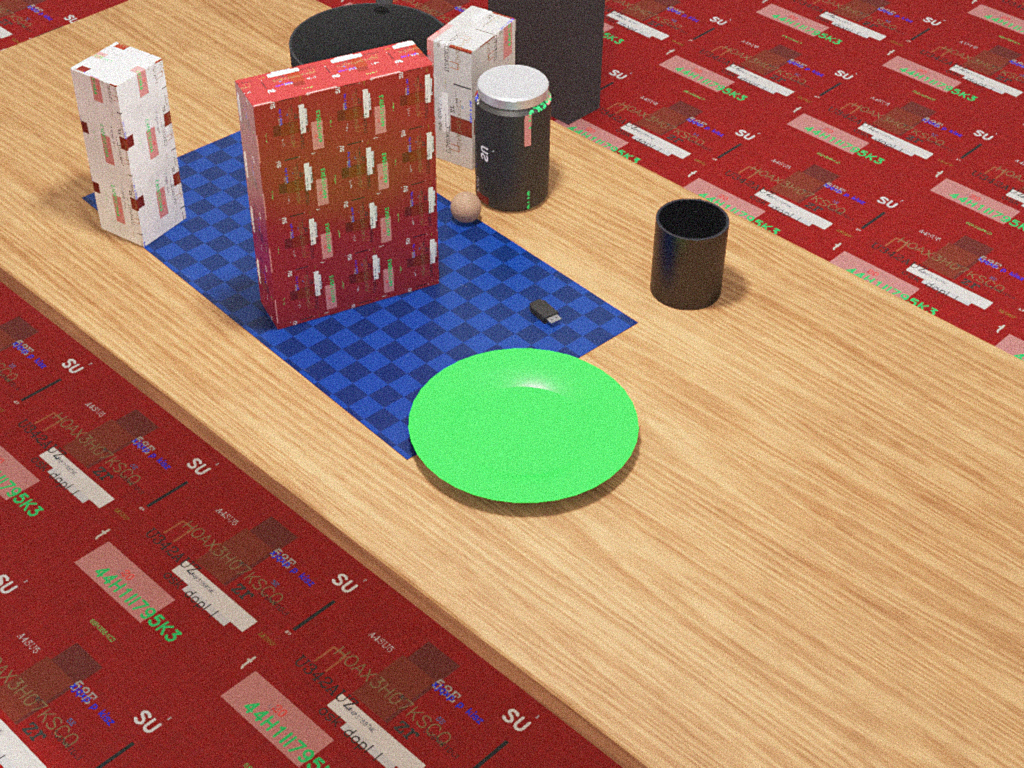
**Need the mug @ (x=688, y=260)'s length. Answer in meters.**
0.12 m.

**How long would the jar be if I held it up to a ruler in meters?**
0.17 m.

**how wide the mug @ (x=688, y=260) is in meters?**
0.08 m.

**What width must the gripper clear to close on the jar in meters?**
0.09 m.

